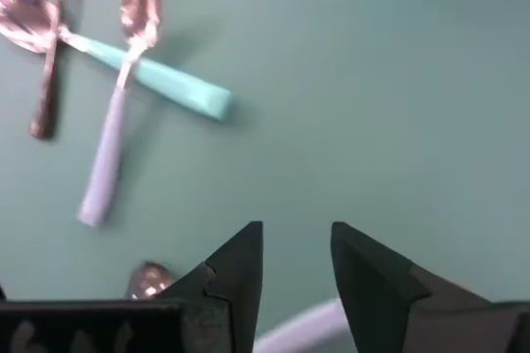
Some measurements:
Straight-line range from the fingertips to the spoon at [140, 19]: 18 centimetres.
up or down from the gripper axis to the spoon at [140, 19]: Up.
